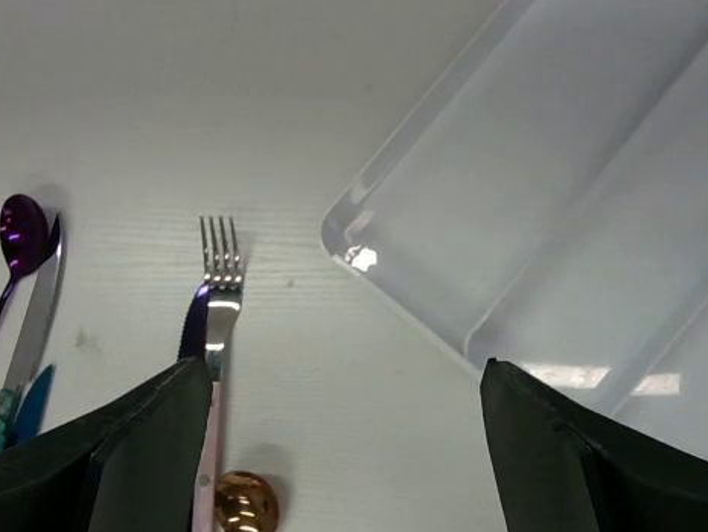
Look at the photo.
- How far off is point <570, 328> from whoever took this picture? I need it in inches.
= 13.2
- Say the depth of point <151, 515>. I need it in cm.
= 10.4
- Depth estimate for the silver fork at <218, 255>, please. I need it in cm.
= 37.4
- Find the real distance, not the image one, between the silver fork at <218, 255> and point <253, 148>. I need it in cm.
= 7.1
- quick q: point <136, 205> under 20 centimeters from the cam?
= no
